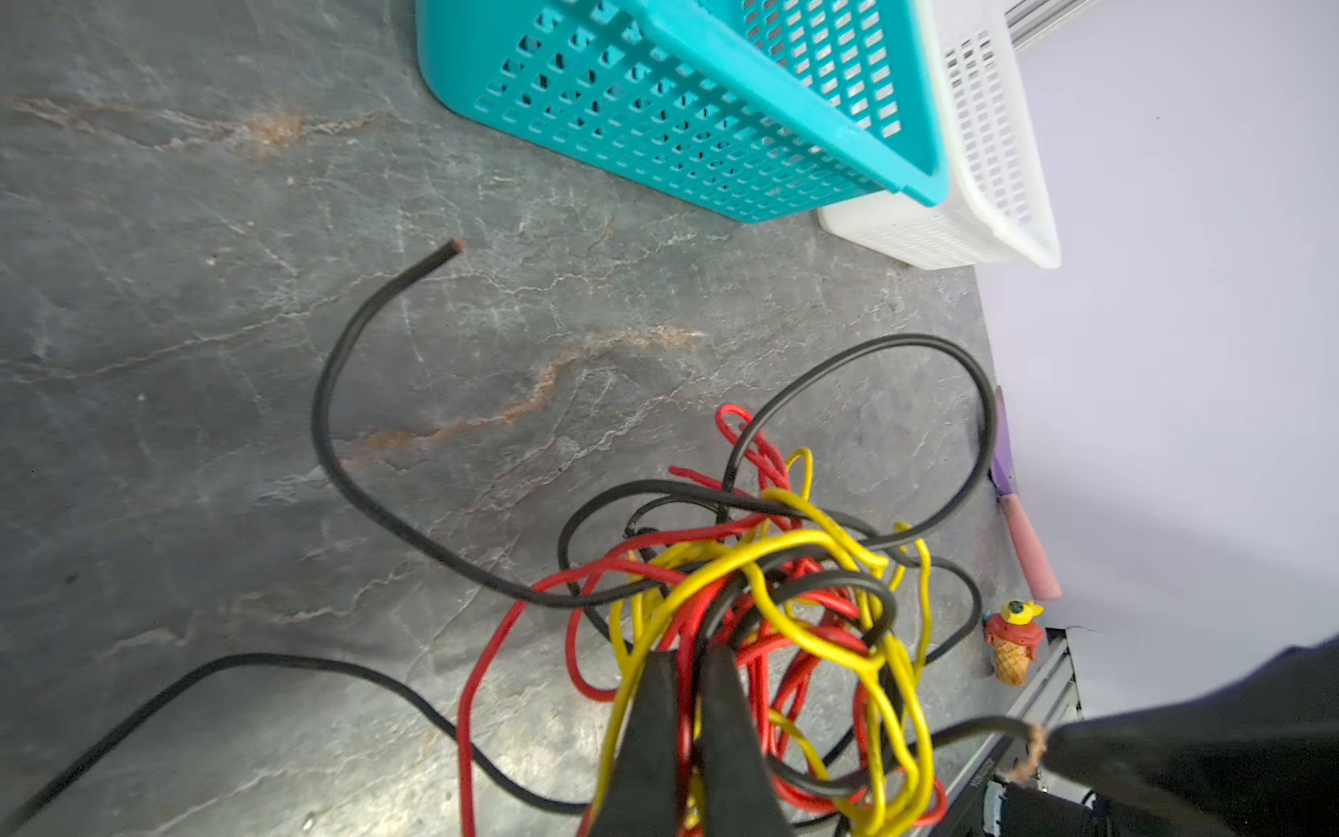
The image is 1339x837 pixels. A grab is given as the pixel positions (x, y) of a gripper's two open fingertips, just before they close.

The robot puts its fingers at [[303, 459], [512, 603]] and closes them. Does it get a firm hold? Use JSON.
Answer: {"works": true}

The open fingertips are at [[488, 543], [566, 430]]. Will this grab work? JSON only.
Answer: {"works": false, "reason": "finger_hits_object"}

